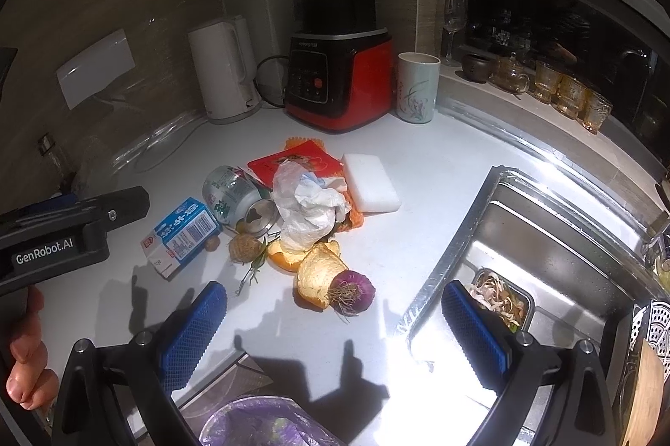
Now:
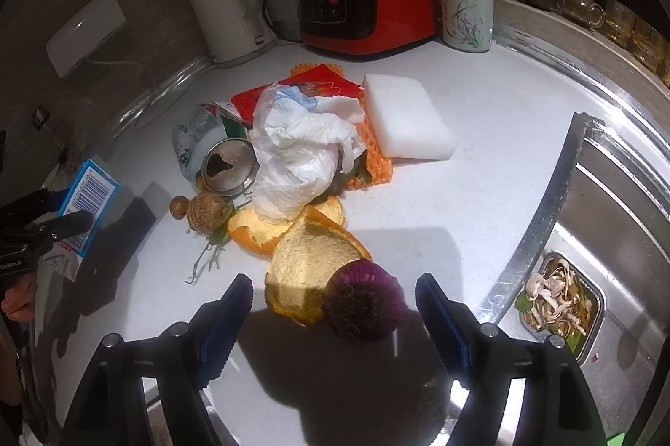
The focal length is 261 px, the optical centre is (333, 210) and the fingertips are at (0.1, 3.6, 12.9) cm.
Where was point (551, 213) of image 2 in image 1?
[463, 239]
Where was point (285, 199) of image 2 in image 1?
[305, 238]
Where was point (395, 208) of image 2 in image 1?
[365, 241]
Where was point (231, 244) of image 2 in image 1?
[265, 267]
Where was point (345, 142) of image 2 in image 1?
[342, 206]
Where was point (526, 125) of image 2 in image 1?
[451, 183]
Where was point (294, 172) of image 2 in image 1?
[312, 222]
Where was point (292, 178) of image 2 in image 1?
[309, 225]
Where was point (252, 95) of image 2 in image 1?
[267, 165]
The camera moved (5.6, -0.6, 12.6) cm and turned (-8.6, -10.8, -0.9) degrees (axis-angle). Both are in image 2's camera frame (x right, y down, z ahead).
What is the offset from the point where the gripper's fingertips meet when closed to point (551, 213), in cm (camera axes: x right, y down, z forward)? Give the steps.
Same point in image 1: (463, 239)
Lens distortion: too large to triangulate
Depth ≈ 15.2 cm
Right of the camera ≈ 17.2 cm
Down from the camera ≈ 0.3 cm
From the fingertips = (right, down, depth) − fingertips = (17.2, 0.3, 15.2) − (0.1, 3.6, 12.9) = (17.1, -3.3, 2.3) cm
Between the fingers? no
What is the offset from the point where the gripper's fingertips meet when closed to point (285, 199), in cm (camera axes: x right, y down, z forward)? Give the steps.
Same point in image 1: (305, 238)
Lens distortion: small
With the camera's turn undone = (305, 238) rotated by (8.6, 10.8, 0.9) degrees = (354, 199)
Shift in x = 354 − 285 = 69 px
Pixels from centre = 354 − 333 = 21 px
Depth = (focal length × move right − pixels from centre × move ahead) / shift = (261 × 5.6 − 21 × 12.6) / 69 = (1461.6 − 264.6) / 69 = 1197 / 69 = 17.3 cm
Right of the camera = (x − centre x) × depth / focal length = (285 − 333) × 17.3 / 261 = -3.2 cm
Down from the camera = (y − centre y) × depth / focal length = (199 − 210) × 17.3 / 261 = -0.7 cm
From the fingertips = (right, down, depth) − fingertips = (-3.2, -0.7, 17.3) − (0.1, 3.6, 12.9) = (-3.3, -4.3, 4.4) cm
Between the fingers? no
